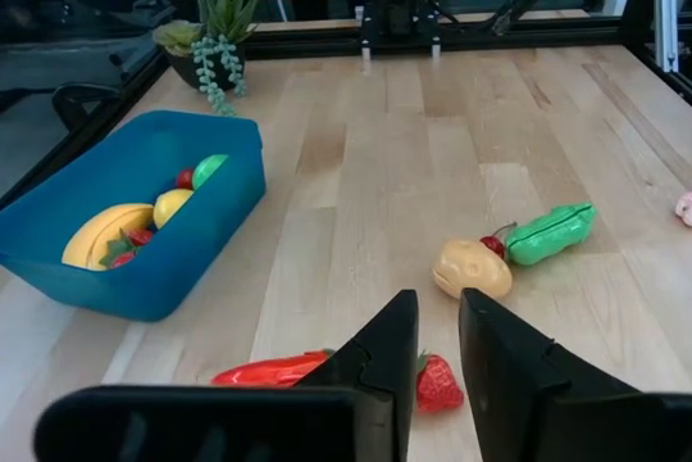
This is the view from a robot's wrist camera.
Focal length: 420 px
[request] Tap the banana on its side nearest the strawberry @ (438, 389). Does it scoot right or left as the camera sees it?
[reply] Left.
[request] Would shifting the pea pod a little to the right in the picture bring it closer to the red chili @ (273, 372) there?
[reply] No.
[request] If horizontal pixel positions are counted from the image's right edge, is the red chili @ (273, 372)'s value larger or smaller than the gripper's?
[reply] Larger.
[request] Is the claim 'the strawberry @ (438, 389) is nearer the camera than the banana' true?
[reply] Yes.
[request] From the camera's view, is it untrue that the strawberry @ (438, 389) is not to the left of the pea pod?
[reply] Yes.
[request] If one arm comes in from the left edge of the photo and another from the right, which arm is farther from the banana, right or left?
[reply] Right.
